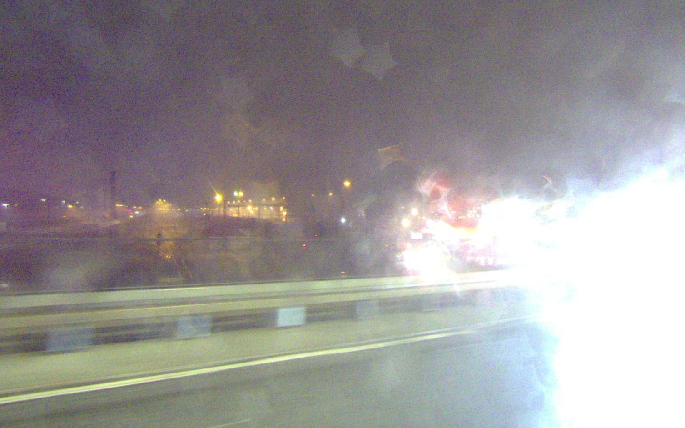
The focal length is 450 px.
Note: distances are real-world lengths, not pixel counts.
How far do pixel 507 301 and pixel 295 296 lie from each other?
4.59 meters

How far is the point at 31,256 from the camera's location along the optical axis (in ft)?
22.5

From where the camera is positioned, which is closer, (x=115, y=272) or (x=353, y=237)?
(x=115, y=272)

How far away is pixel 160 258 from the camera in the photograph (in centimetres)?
787

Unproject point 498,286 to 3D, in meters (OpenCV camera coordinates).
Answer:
(3.53, 1.56, 10.12)

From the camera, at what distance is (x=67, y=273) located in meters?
7.10

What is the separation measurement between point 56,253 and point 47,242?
0.64ft

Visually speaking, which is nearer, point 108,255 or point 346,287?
point 346,287

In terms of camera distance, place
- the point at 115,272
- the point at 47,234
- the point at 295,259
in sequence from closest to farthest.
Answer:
1. the point at 47,234
2. the point at 115,272
3. the point at 295,259

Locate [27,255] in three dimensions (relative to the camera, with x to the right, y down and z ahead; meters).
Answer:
(-4.89, 0.61, 6.85)

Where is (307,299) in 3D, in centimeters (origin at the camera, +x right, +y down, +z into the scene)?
(-47, 111, 604)

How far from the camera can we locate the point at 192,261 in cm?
814

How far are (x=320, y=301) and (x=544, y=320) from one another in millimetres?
3853

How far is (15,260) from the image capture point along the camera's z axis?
6799mm

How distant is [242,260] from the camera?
871 centimetres

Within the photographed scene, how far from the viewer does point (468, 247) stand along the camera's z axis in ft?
40.7

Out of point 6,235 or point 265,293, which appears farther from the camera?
point 6,235

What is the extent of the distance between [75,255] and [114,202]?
174 ft

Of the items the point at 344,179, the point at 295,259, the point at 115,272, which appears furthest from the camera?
the point at 344,179

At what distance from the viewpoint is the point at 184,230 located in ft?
26.6

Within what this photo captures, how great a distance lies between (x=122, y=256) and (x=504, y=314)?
6.56m

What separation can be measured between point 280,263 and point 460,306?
11.8 ft

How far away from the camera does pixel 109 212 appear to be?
54.4m
